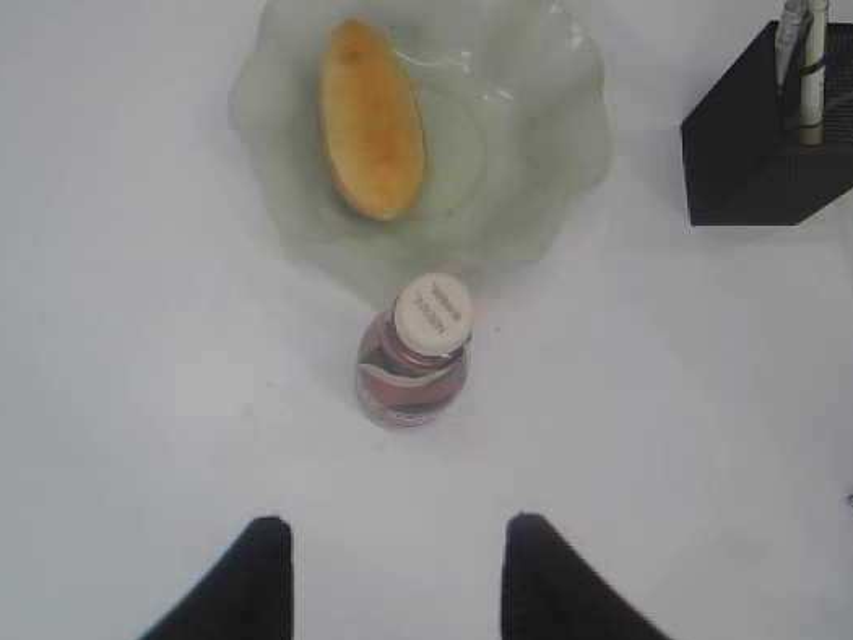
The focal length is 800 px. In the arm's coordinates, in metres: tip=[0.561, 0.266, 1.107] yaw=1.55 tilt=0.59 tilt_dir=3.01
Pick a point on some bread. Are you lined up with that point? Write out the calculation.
Bread: at (368, 98)
Spot straight below the gripper: (341, 550)
Gap right in the image ≈ 0.008 m
Gap up in the image ≈ 0.246 m
Image right, in the arm's axes = (cos(yaw), sin(yaw)) = (cos(1.55), sin(1.55)) = (0.021, 1.000)
Image up, in the arm's axes = (-sin(yaw), cos(yaw)) = (-1.000, 0.021)
Move = gap right · image right + gap up · image up = 0.008 · (0.021, 1.000) + 0.246 · (-1.000, 0.021) = (-0.246, 0.013) m
New position = tip + move = (0.561, 0.266) + (-0.246, 0.013) = (0.315, 0.279) m
Distance to move = √((-0.246)² + 0.013²) = 0.246 m
Lined up (within 0.02 m)? 0.246 ≥ 0.02, so no
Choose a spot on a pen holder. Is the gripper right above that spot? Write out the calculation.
Pen holder: at (753, 174)
Spot straight below the gripper: (341, 550)
Gap right in the image ≈ 0.221 m
Gap up in the image ≈ 0.207 m
Image right, in the arm's axes = (cos(yaw), sin(yaw)) = (cos(1.55), sin(1.55)) = (0.021, 1.000)
Image up, in the arm's axes = (-sin(yaw), cos(yaw)) = (-1.000, 0.021)
Move = gap right · image right + gap up · image up = 0.221 · (0.021, 1.000) + 0.207 · (-1.000, 0.021) = (-0.202, 0.225) m
New position = tip + move = (0.561, 0.266) + (-0.202, 0.225) = (0.359, 0.491) m
Distance to move = √((-0.202)² + 0.225²) = 0.302 m
Lined up (within 0.02 m)? 0.302 ≥ 0.02, so no
